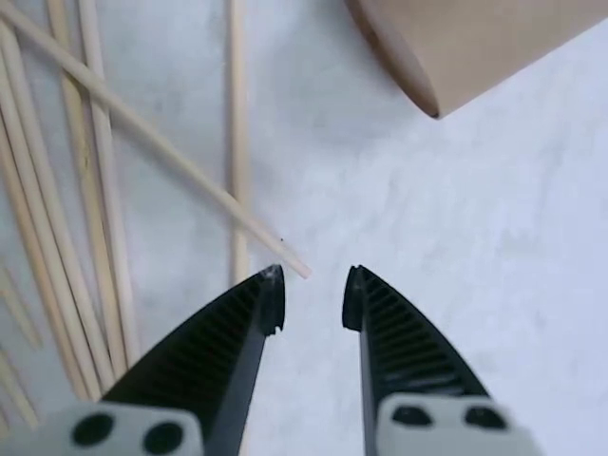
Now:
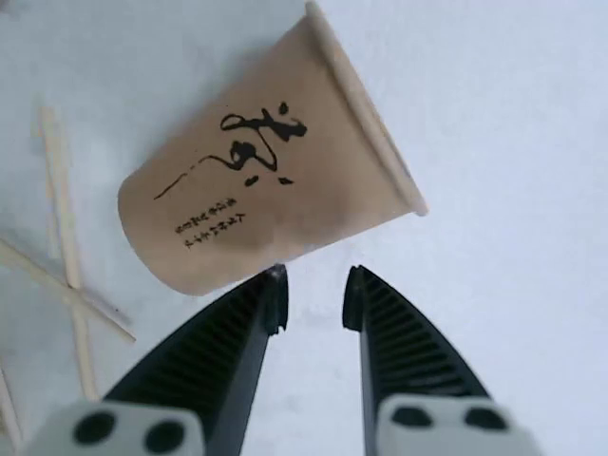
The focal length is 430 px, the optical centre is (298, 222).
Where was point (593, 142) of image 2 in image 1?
out of view
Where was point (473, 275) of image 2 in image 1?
out of view
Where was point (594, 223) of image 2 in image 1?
out of view
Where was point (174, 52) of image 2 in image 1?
out of view
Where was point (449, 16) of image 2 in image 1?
out of view
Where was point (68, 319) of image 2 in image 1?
[229, 251]
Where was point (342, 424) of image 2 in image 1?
[545, 389]
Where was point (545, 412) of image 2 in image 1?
out of view
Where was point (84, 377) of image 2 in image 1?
hidden
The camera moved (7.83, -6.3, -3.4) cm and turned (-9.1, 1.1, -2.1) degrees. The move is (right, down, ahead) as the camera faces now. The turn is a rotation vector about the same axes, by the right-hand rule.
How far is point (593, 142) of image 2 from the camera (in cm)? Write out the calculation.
In image 1: out of view, so can't triangulate
Depth by eye ~ 18.9 cm
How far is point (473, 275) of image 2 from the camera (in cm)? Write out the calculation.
In image 1: out of view, so can't triangulate
Depth by eye ~ 20.8 cm
